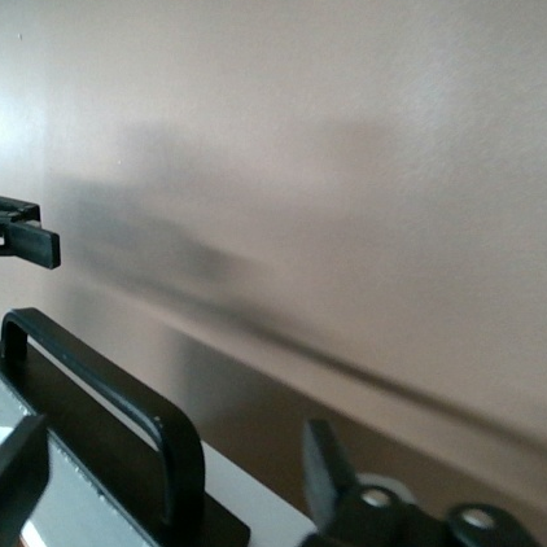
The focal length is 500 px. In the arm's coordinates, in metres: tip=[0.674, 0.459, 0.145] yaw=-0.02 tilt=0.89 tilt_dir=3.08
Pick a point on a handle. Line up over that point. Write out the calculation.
Handle: pixel (121, 407)
Where the gripper would land: (180, 434)
Offset right in the image ≈ -0.023 m
Offset up in the image ≈ 0.005 m
Image right, in the arm's axes = (cos(yaw), sin(yaw)) = (cos(-0.02), sin(-0.02)) = (1.000, -0.020)
Image up, in the arm's axes = (-sin(yaw), cos(yaw)) = (0.020, 1.000)
Move = offset right * image right + offset up * image up = -0.023 * (1.000, -0.020) + 0.005 * (0.020, 1.000) = (-0.023, 0.005) m
Target = tip + move = (0.674, 0.459) + (-0.023, 0.005) = (0.651, 0.464) m
Distance to move = sqrt((-0.023)^2 + 0.005^2) = 0.024 m
Lined up to begin with (within 0.02 m)? 0.024 >= 0.02, so no
